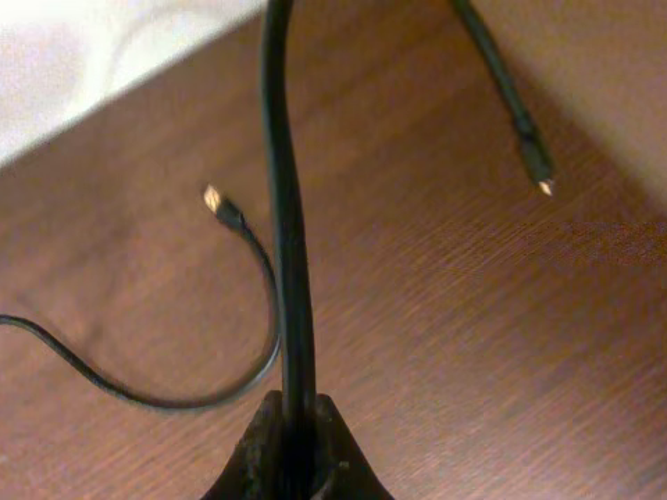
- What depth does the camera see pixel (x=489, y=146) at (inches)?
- Maybe 12.6 inches.
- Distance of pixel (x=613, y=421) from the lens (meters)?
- About 0.270 meters from the camera.
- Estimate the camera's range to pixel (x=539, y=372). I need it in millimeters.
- Around 278 millimeters.
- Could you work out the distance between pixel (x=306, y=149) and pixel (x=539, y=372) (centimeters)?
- I get 20.7 centimeters.
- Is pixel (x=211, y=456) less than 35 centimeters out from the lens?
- yes
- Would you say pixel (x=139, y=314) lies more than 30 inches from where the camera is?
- no
